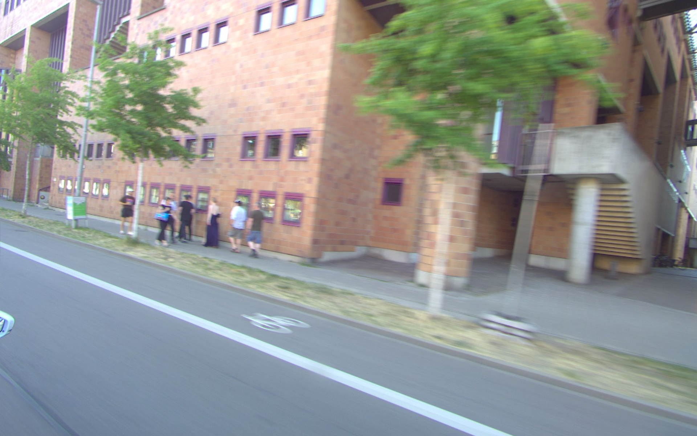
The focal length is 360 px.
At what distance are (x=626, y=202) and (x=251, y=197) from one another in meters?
13.2

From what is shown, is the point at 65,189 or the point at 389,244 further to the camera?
the point at 65,189

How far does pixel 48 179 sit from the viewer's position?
24.6 metres

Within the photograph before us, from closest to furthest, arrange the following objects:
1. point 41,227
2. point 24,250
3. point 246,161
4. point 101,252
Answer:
point 24,250
point 101,252
point 246,161
point 41,227

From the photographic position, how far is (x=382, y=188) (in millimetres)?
13823

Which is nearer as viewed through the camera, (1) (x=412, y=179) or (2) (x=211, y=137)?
(1) (x=412, y=179)

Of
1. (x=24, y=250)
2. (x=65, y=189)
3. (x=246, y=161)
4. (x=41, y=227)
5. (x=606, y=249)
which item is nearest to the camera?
(x=24, y=250)

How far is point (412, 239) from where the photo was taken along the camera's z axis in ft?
43.0

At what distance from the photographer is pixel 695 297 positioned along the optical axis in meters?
11.5

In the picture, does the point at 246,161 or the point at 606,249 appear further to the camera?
the point at 606,249

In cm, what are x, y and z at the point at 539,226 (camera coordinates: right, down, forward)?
(810, -7, 1535)

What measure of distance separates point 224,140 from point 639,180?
51.2 ft

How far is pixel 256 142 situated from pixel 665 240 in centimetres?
4449

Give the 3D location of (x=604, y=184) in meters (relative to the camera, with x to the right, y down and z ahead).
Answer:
(8.83, -1.45, 12.41)

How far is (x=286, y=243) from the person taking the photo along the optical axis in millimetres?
11553

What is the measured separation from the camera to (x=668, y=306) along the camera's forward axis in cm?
980

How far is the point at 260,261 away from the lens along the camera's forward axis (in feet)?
35.4

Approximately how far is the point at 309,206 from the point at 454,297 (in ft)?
16.7

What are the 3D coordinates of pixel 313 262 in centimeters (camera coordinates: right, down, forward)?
(-114, 105, 1114)

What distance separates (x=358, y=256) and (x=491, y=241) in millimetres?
7610

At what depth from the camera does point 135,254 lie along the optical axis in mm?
10157

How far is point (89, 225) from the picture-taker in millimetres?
16362

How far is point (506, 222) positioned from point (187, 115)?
15309mm
